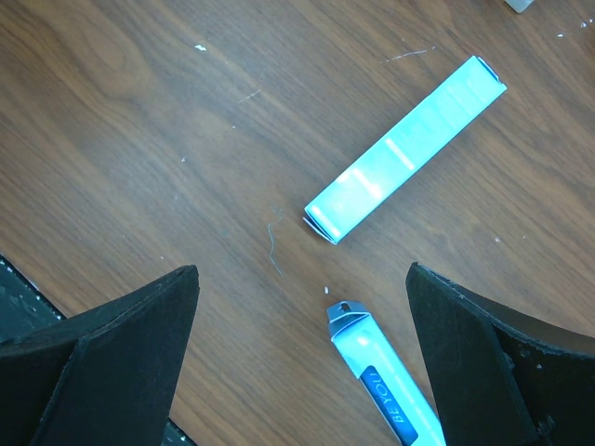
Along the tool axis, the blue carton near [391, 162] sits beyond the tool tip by 0.111 m.
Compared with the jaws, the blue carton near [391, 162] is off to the right.
